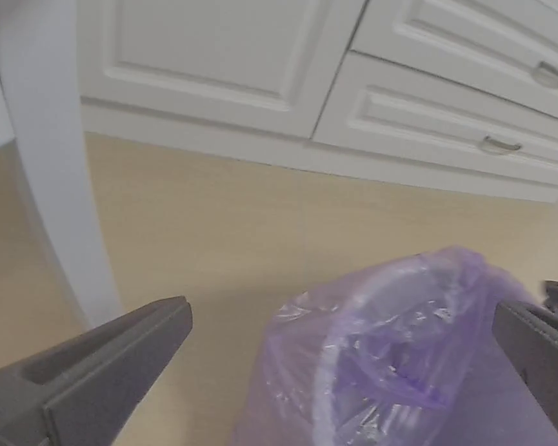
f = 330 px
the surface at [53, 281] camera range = 0.402 meters
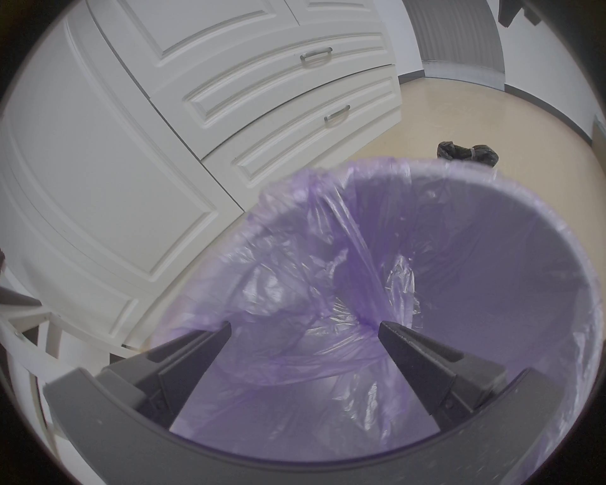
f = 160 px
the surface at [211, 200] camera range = 0.373 meters
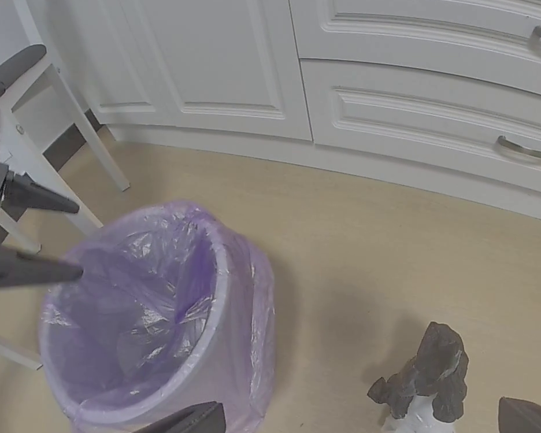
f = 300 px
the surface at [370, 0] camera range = 0.353 meters
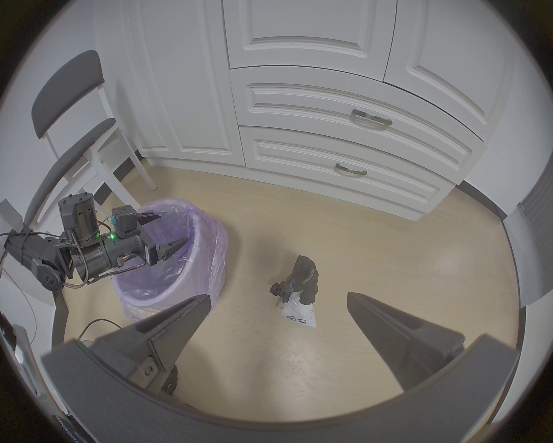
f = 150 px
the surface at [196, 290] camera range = 0.245 meters
